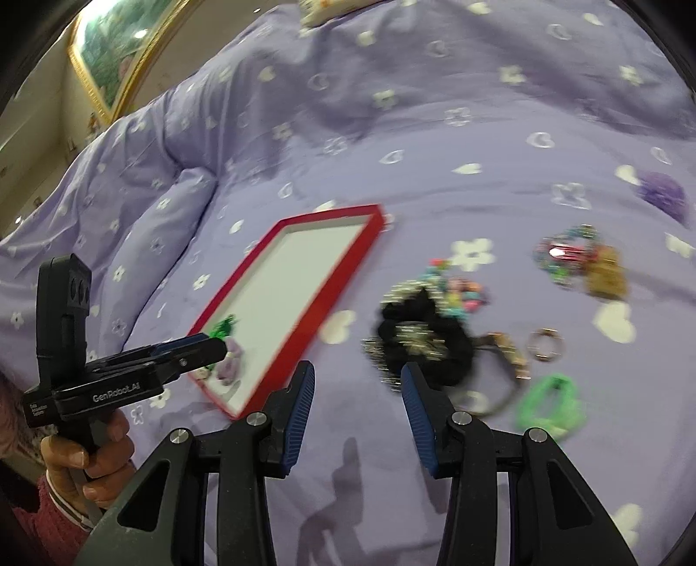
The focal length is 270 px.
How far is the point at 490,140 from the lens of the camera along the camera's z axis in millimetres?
316

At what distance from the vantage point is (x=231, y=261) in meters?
0.477

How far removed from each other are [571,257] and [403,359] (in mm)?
170

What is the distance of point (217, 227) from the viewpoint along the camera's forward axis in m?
0.620

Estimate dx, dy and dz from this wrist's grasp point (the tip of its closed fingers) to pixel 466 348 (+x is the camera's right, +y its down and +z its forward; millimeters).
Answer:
(71, -4, 29)

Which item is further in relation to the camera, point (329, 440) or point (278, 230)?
point (278, 230)

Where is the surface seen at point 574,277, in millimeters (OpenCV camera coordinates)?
(184, -18, 167)

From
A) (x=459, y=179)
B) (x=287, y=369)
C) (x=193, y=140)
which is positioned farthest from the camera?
(x=193, y=140)

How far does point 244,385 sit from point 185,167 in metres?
0.882

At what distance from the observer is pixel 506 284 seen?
0.651 feet

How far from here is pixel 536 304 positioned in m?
0.175

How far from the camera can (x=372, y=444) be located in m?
0.162

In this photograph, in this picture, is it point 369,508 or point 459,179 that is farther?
point 459,179

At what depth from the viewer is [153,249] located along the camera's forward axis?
582 millimetres

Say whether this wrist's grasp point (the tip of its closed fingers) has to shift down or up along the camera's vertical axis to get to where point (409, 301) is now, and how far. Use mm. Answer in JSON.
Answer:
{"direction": "up", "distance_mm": 34}

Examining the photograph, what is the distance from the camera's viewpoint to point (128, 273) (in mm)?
532

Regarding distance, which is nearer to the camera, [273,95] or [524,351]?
[524,351]

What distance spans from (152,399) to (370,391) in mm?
345

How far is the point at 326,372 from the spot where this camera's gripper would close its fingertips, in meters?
0.101

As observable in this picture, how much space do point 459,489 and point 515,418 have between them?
0.112m

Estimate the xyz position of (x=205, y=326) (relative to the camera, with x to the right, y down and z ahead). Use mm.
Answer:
(-225, 42, 361)

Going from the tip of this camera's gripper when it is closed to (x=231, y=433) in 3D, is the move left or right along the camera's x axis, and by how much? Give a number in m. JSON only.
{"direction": "left", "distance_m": 0.039}

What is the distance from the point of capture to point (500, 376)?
156 millimetres

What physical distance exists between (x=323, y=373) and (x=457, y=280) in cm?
14.1

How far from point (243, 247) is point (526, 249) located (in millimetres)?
468

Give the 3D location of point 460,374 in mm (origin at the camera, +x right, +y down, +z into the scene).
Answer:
(63, 45, 146)

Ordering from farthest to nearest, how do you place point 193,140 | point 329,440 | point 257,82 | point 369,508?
point 193,140
point 257,82
point 329,440
point 369,508
